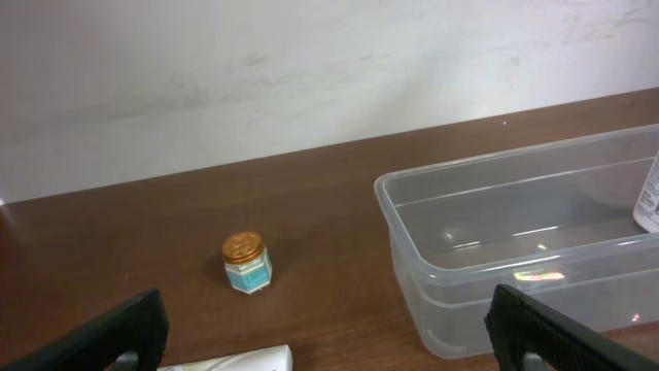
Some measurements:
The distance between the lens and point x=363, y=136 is 24.7in.
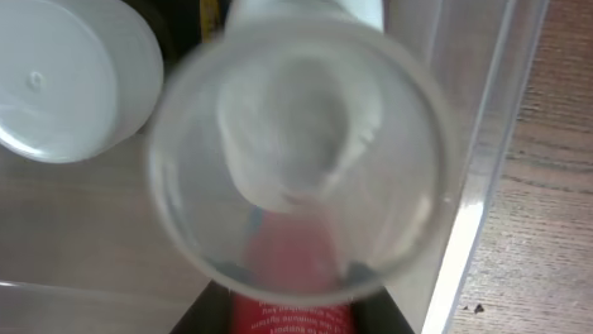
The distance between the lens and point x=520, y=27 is 6.8in.
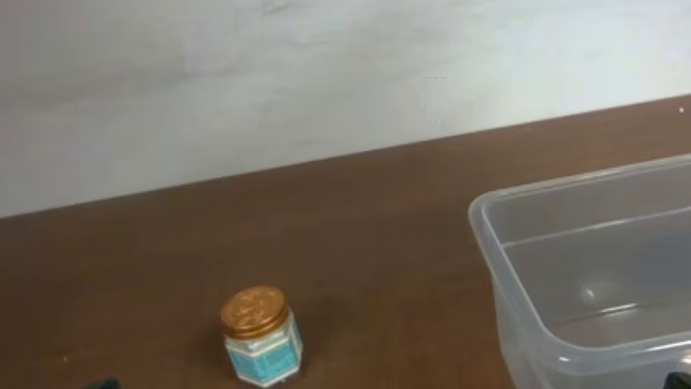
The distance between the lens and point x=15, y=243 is 22.8in.
